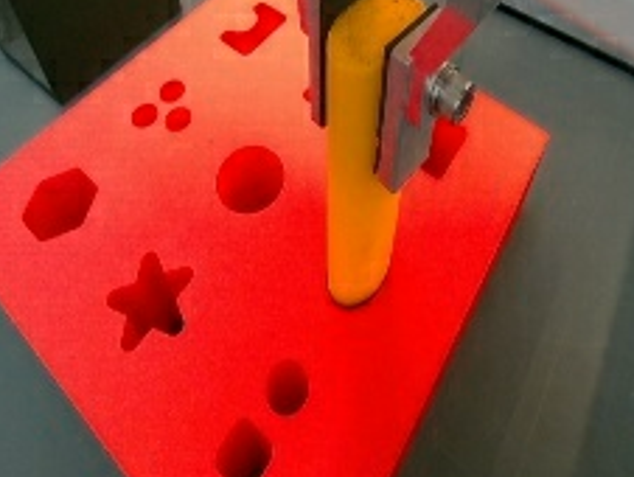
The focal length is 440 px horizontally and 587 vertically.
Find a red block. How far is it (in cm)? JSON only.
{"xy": [180, 298], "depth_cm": 19.6}
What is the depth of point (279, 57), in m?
0.276
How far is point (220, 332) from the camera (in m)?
0.189
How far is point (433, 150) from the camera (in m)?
0.268
